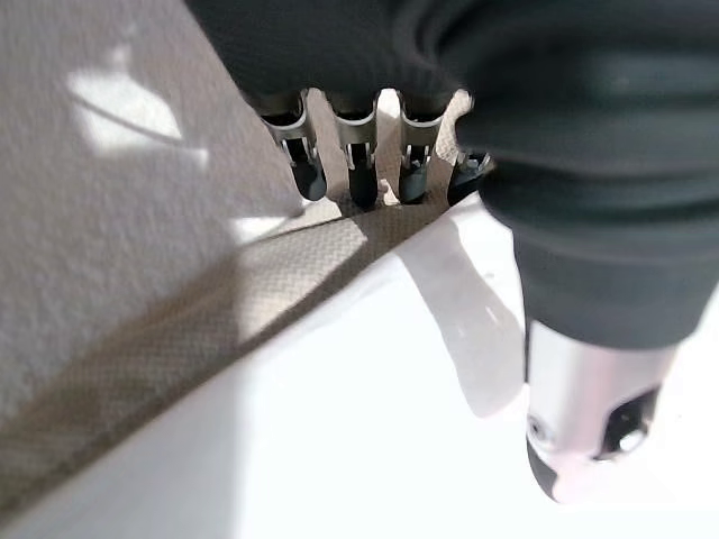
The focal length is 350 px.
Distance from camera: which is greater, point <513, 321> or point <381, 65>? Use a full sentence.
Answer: Of point <513, 321> and point <381, 65>, the one sitting further away is point <513, 321>.
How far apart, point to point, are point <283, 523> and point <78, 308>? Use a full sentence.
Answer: The estimated distance from point <78, 308> to point <283, 523> is 12.6 cm.
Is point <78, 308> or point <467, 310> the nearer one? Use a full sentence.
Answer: Comparing point <78, 308> with point <467, 310>, the nearer to the camera is point <467, 310>.
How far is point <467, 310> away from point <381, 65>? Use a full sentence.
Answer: Between point <467, 310> and point <381, 65>, the distance is 7.9 cm.
